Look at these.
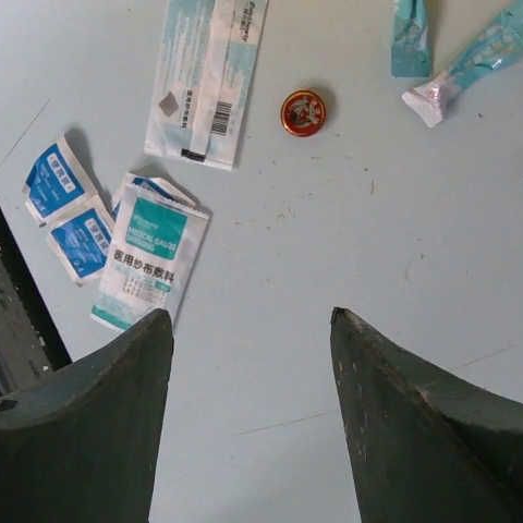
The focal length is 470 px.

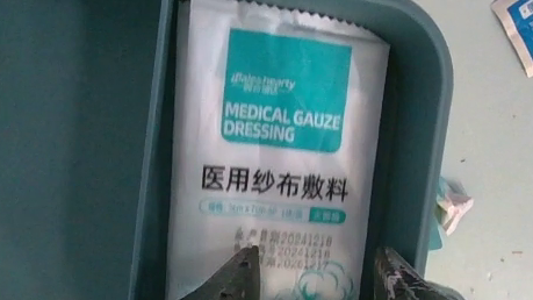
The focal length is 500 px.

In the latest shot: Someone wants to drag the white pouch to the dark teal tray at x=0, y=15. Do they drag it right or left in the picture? left
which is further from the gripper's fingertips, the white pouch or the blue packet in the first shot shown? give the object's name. the blue packet
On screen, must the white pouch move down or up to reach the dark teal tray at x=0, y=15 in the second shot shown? up
